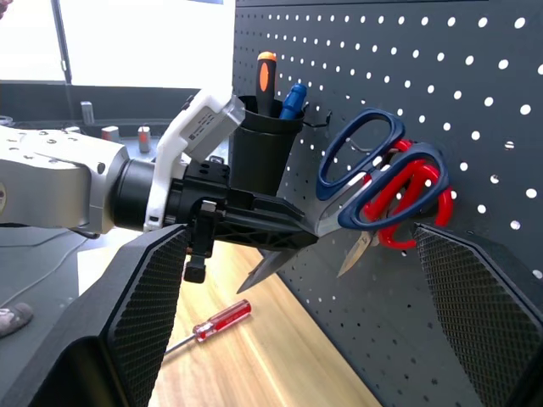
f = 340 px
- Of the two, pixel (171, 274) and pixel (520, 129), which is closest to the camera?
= pixel (171, 274)
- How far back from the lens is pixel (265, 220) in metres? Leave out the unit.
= 0.236
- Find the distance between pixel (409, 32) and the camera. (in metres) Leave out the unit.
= 0.273
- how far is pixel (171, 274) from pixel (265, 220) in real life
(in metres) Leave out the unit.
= 0.151
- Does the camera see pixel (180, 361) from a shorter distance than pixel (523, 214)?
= No.
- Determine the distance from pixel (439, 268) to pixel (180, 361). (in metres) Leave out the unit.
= 0.378
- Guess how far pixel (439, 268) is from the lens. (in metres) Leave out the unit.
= 0.092
